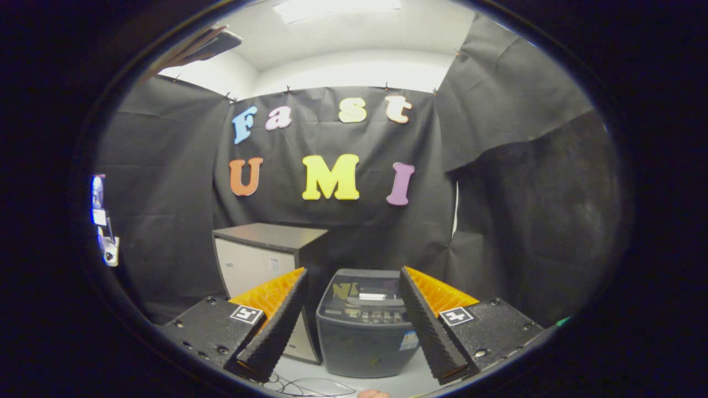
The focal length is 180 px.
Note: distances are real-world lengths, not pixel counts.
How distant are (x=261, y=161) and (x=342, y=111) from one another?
2.224 ft

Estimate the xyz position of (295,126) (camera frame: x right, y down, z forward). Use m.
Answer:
(-0.434, -0.581, 1.056)

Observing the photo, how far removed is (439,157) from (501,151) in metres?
0.504

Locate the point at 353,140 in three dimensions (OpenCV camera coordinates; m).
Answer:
(-0.037, -0.440, 1.068)

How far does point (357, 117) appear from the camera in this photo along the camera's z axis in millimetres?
1066

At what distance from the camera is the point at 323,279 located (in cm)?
68.5

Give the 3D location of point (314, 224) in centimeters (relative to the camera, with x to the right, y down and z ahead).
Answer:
(-28.1, 16.5, 109.3)

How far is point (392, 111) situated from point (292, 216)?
1.051 metres

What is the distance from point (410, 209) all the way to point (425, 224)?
14.7 cm

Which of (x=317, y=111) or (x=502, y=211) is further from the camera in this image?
(x=317, y=111)

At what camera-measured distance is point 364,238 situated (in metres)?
1.101

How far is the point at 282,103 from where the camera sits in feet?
3.494

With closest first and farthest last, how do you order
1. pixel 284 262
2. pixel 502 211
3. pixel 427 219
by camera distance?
pixel 284 262
pixel 502 211
pixel 427 219

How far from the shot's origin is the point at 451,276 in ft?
2.788

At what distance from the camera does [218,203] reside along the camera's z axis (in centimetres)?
106.1

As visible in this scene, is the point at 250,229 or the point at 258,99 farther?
the point at 258,99

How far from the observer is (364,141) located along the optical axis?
1067 millimetres

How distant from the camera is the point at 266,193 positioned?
3.542 feet

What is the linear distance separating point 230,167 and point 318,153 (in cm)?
72.4

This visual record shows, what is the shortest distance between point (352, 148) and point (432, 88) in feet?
3.050

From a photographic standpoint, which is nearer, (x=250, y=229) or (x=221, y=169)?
(x=250, y=229)

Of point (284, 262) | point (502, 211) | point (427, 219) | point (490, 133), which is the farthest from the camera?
point (427, 219)

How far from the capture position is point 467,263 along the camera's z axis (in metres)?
0.777
